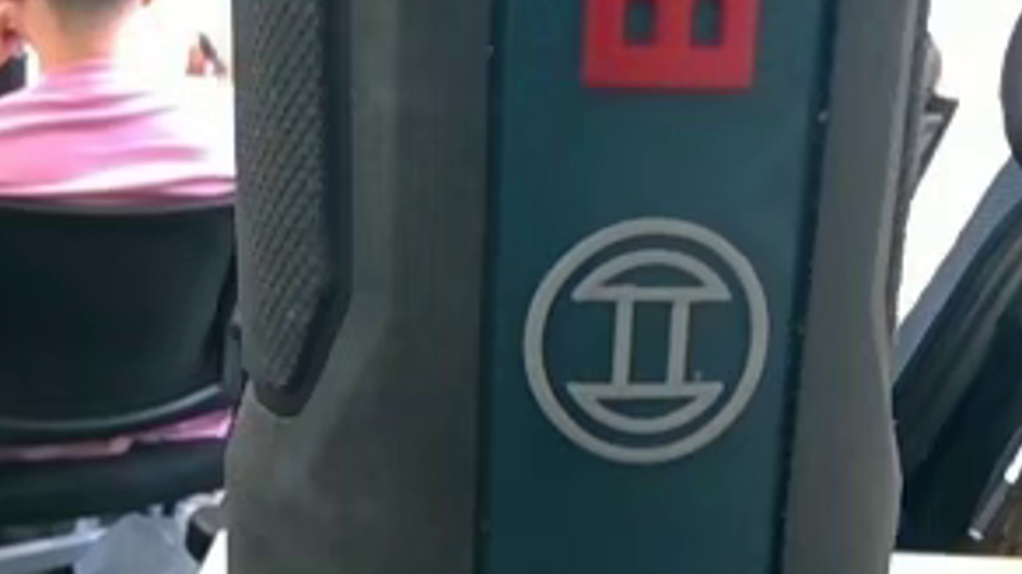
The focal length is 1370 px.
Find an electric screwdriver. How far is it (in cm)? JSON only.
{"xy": [575, 92], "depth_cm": 6.1}
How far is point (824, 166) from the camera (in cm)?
6.3
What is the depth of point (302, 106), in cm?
6.5
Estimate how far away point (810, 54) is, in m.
0.062
